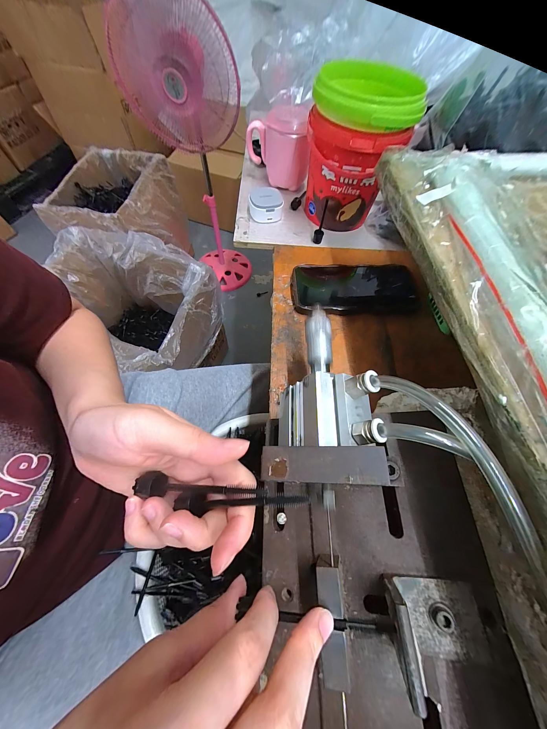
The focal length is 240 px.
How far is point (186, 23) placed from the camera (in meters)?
0.599

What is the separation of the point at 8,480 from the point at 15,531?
0.043 metres

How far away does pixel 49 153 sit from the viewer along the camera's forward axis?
152.6cm

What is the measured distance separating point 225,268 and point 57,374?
120.0 centimetres

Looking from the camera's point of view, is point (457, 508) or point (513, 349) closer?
point (513, 349)

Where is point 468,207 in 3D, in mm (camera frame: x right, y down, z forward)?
(143, -116, 175)

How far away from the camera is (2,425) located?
0.571 ft

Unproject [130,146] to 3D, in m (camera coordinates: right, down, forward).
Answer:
(-0.731, -1.113, 1.215)

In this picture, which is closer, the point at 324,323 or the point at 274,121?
the point at 324,323

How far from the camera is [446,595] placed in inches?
5.66

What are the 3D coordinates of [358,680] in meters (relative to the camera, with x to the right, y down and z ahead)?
(0.051, 0.188, 0.142)

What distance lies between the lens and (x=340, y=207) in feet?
1.167

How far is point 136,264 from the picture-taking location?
2.221ft

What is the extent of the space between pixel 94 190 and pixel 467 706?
1.485m

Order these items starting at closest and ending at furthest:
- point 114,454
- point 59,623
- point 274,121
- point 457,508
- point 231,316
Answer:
point 114,454 → point 457,508 → point 59,623 → point 274,121 → point 231,316

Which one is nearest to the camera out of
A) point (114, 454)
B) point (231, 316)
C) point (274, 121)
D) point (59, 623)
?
point (114, 454)

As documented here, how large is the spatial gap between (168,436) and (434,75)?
21.31 inches

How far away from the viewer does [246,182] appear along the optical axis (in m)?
0.429

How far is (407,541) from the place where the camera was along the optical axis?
0.536 ft

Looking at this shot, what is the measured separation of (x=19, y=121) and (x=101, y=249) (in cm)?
171.5

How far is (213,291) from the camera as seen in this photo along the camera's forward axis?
669 mm

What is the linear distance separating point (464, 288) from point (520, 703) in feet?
0.747

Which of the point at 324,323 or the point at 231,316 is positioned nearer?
the point at 324,323
